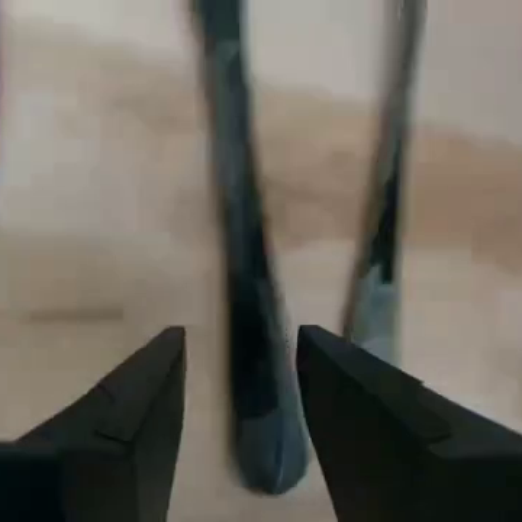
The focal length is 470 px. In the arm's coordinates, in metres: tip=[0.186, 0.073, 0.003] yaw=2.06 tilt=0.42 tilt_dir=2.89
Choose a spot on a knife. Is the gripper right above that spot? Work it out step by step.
Knife: pixel (239, 296)
Where the gripper would land: (216, 329)
Error right in the picture ≈ 0.007 m
Error up in the picture ≈ 0.009 m
Picture right, in the arm's axes = (cos(yaw), sin(yaw)) = (cos(2.06), sin(2.06)) = (-0.470, 0.883)
Picture up, in the arm's axes = (-sin(yaw), cos(yaw)) = (-0.883, -0.470)
Move = error right · picture right + error up · picture up = 0.007 · (-0.470, 0.883) + 0.009 · (-0.883, -0.470) = (-0.011, 0.002) m
New position = tip + move = (0.186, 0.073) + (-0.011, 0.002) = (0.175, 0.075) m
Distance to move = √((-0.011)² + 0.002²) = 0.011 m
Lined up (within 0.02 m)? 0.011 < 0.02, so yes
